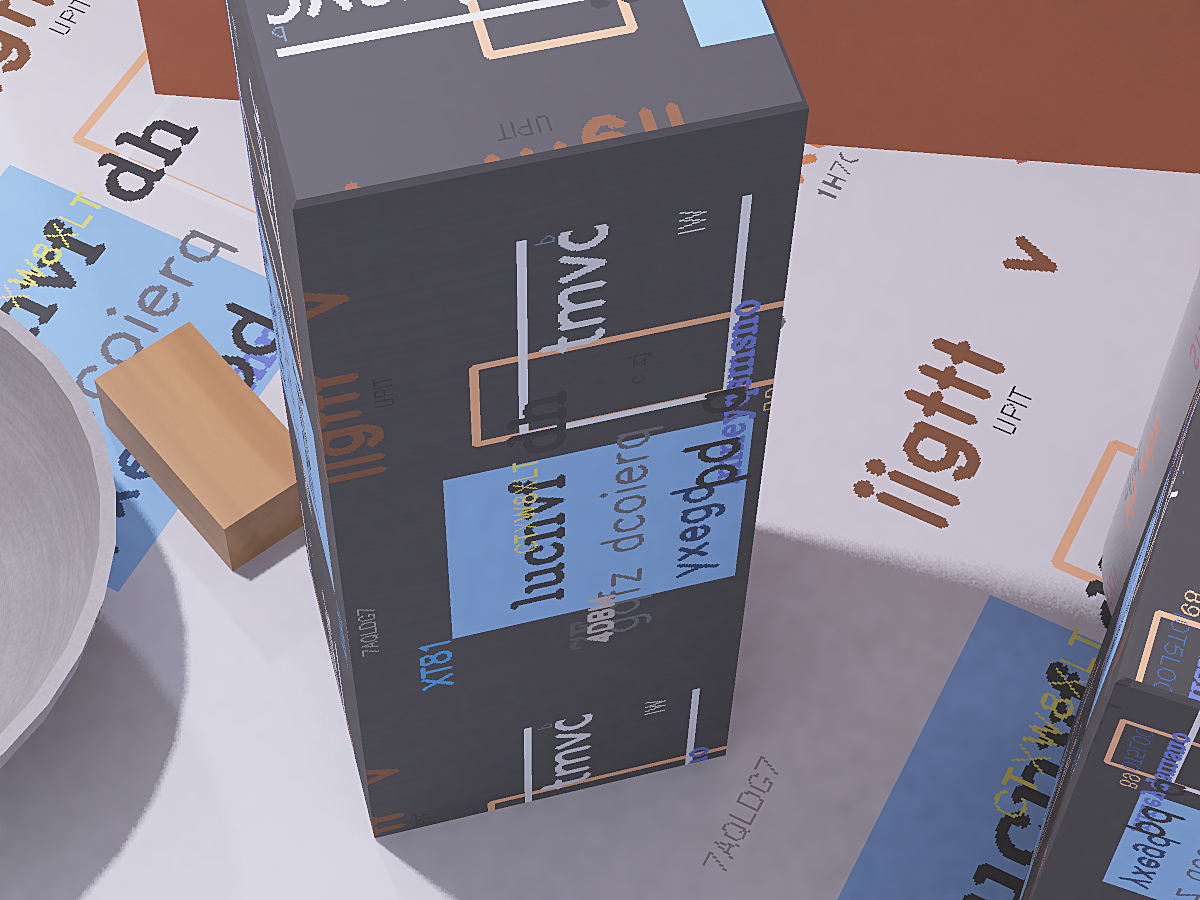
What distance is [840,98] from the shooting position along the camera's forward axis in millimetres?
574

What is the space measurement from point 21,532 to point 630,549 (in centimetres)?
14.8

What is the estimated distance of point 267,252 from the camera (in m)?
0.419

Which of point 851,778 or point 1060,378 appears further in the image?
point 1060,378

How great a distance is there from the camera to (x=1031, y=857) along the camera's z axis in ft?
1.615

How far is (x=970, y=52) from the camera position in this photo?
0.559 m

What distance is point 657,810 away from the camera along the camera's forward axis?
496 millimetres

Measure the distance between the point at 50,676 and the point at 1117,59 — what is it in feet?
0.857

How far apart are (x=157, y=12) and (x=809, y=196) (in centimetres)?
15.0

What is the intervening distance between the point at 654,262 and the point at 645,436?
4.4 centimetres

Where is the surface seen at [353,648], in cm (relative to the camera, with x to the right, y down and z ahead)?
(-4.1, 3.3, 42.9)

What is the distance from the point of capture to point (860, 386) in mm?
551

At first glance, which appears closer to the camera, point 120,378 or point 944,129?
point 120,378

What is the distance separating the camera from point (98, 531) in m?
0.482

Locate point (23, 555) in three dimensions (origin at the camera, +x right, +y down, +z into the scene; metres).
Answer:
(-0.114, 0.021, 0.511)

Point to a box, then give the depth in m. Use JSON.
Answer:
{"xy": [524, 369], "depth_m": 0.375}

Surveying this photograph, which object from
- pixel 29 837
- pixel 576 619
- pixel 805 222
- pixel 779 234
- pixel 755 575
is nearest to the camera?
pixel 779 234

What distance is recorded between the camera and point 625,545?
42.5 cm
